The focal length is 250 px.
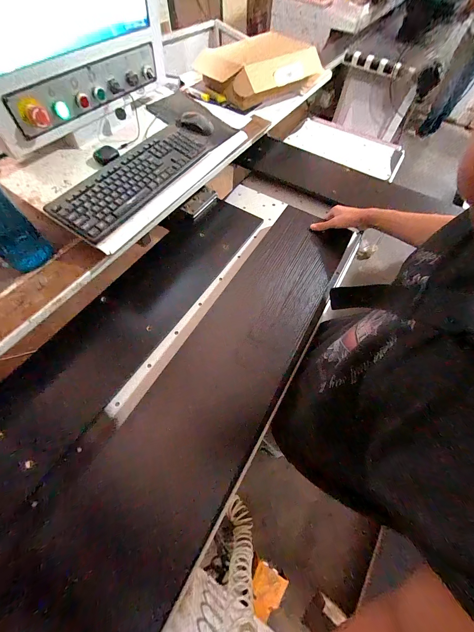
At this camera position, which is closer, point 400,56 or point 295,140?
point 295,140

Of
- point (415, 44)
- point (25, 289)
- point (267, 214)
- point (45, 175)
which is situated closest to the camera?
point (25, 289)

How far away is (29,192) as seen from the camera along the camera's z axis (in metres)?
0.549

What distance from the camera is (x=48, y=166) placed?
57.5cm

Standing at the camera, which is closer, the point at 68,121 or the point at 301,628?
the point at 68,121

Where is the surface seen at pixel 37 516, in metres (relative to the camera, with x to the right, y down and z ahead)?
(-0.347, 0.348, 0.427)

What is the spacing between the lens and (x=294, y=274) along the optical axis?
2.066 feet

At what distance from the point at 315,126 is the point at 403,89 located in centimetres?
153.8

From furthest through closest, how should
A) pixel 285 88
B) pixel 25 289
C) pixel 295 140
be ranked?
pixel 295 140 > pixel 285 88 > pixel 25 289

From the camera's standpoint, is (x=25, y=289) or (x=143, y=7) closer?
(x=25, y=289)

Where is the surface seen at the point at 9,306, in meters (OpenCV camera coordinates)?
(-0.451, -0.020, 0.487)

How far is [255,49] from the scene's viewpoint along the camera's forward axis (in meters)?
0.971

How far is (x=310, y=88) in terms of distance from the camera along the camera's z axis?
3.350 ft

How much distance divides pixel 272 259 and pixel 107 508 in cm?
64.2

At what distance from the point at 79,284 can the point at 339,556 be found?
1.553 metres

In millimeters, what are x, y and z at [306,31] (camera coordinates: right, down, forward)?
(497, -2044, 1764)

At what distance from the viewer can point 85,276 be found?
0.542 meters

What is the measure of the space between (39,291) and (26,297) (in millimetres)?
24

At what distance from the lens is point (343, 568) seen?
1.097 meters

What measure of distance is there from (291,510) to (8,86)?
1.773 metres

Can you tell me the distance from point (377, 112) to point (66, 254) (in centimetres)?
271.0

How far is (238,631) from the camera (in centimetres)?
68.1

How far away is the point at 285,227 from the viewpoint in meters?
0.705
